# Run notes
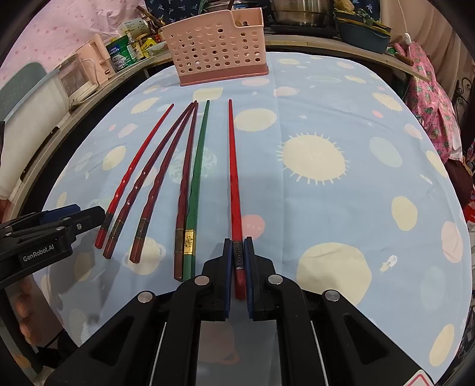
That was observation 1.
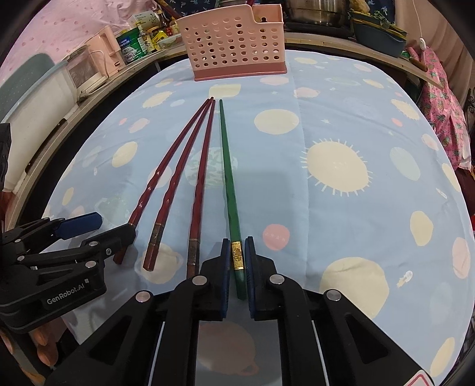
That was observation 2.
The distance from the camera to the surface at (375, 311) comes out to 8.3 cm.
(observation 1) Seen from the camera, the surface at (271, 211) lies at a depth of 13.9 cm.
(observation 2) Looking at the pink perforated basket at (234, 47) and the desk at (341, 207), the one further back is the pink perforated basket.
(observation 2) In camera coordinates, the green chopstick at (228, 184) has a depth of 15.5 cm.
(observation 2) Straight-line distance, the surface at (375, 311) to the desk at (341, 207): 8.6 cm.
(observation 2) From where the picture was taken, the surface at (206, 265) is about 9.3 cm away.
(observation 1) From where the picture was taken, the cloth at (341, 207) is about 13.0 cm away.
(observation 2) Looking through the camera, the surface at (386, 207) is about 12.0 cm away.
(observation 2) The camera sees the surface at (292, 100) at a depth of 21.3 cm.
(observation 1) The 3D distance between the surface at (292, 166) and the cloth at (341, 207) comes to 5.7 cm.
